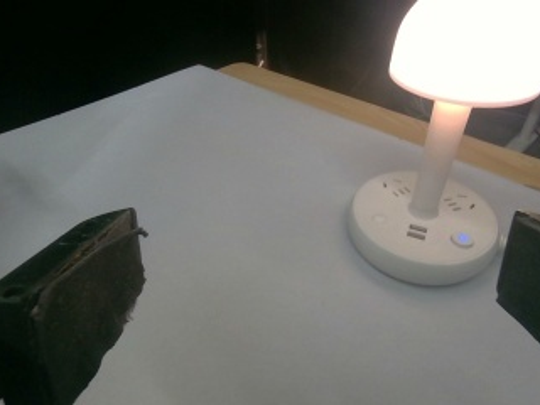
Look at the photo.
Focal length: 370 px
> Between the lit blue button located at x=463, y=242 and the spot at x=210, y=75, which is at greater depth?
the spot at x=210, y=75
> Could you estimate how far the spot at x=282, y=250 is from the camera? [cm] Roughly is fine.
31 centimetres
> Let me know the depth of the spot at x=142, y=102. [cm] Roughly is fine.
54 centimetres
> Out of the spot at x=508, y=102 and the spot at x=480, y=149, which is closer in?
the spot at x=508, y=102
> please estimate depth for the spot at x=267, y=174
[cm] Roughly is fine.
40 centimetres
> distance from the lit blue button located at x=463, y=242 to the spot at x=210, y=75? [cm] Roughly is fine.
49 centimetres
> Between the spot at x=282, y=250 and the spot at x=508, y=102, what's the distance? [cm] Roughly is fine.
19 centimetres
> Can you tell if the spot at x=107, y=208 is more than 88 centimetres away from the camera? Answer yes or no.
no
